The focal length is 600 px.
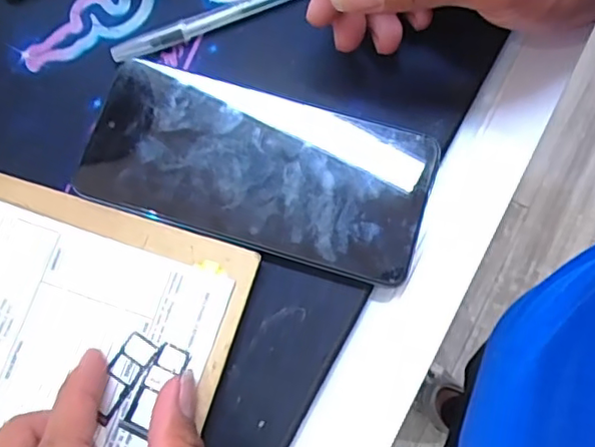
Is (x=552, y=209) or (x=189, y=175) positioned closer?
(x=189, y=175)

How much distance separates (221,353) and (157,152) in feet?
0.321

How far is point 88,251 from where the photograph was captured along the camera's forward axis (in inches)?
10.76

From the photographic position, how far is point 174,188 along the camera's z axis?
0.278m

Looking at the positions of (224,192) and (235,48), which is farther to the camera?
(235,48)

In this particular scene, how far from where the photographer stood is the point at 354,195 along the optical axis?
0.901 ft

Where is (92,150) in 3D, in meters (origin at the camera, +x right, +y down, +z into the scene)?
(-0.097, -0.034, 0.283)

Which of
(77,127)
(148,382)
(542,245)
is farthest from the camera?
(542,245)

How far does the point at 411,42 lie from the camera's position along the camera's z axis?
0.978 ft

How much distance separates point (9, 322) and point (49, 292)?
0.069ft

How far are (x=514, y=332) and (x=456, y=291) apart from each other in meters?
0.082

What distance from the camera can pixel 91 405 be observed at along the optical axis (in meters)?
0.232

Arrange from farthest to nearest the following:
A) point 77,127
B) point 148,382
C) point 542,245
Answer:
point 542,245, point 77,127, point 148,382

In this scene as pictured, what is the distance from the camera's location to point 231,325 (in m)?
0.264

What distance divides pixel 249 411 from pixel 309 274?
6.6 centimetres

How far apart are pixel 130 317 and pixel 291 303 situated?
0.237 ft

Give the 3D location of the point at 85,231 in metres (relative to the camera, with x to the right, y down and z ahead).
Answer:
(-0.097, 0.003, 0.275)

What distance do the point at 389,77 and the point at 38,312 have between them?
19.8cm

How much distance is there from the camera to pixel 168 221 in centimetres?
27.7

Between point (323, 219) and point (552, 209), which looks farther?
point (552, 209)

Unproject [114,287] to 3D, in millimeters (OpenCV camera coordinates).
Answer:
(-82, 29, 269)

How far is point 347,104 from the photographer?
0.293m

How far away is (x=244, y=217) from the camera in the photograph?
0.274m
